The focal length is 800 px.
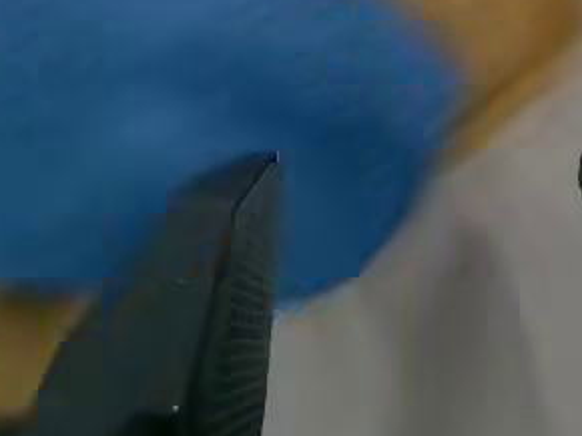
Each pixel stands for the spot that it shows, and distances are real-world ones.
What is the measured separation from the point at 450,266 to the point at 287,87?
3.7 cm

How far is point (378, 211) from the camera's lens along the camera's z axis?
0.119m

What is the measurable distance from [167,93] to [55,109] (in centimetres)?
1.8

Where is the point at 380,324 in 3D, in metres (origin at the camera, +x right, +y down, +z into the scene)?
(0.013, 0.016, 0.120)

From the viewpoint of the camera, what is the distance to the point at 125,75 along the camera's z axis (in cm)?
11.8

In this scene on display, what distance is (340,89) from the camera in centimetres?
11.3

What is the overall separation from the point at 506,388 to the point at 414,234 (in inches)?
1.03

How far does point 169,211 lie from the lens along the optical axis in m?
0.081

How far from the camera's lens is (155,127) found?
0.378 ft

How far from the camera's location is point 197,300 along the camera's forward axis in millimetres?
68

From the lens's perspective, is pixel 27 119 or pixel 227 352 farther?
pixel 27 119

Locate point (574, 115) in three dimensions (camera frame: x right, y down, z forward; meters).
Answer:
(0.047, -0.017, 0.126)

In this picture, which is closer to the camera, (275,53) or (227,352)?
(227,352)

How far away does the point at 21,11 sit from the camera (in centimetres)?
12.5

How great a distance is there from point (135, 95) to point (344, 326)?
46mm

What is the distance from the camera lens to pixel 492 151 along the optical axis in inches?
4.95

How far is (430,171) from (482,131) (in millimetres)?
12

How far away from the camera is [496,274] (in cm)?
11.9

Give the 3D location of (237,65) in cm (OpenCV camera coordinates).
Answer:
(-0.8, -2.2, 11.3)
